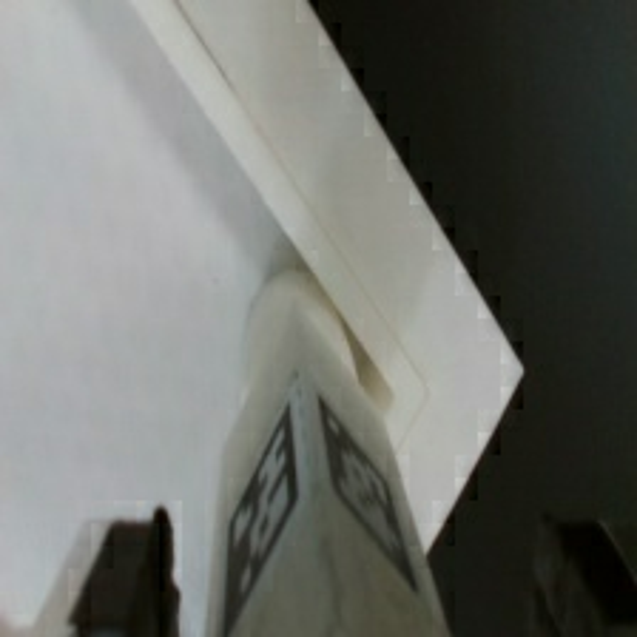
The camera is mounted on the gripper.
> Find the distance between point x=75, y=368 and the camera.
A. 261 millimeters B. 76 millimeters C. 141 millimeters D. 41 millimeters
C
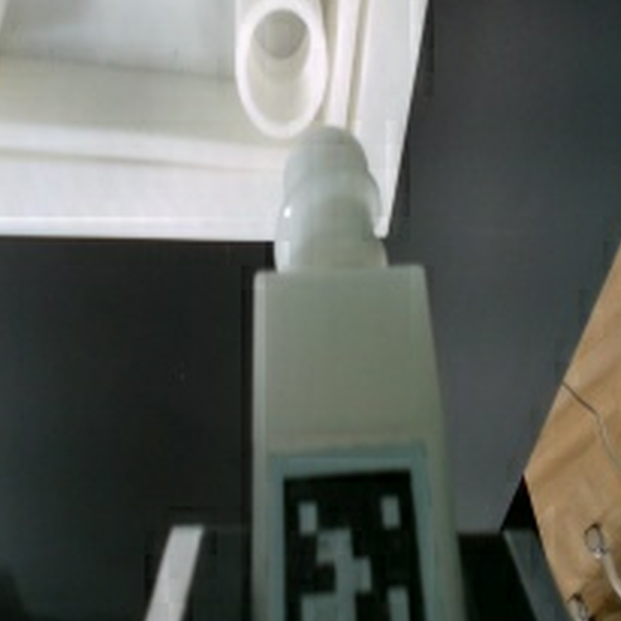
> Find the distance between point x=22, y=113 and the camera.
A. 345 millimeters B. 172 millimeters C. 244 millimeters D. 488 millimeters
B
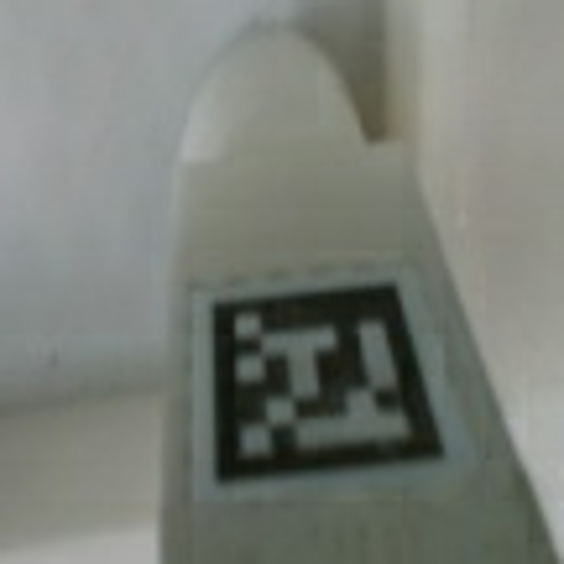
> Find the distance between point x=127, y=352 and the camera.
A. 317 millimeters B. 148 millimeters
B
